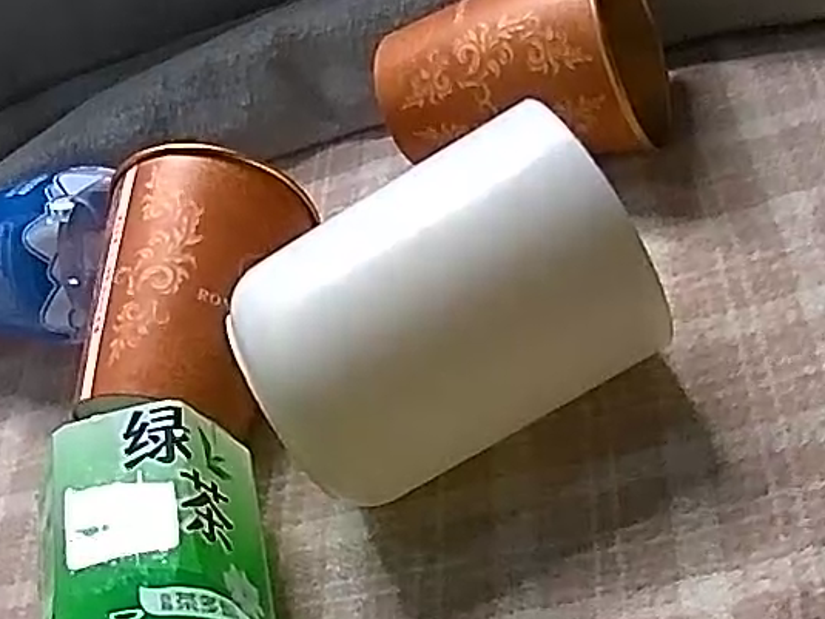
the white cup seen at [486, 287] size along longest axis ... 9.5 cm
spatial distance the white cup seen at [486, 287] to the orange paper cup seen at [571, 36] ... 9.9 cm
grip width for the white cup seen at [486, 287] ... 6.7 cm
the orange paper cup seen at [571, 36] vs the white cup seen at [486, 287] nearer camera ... the white cup
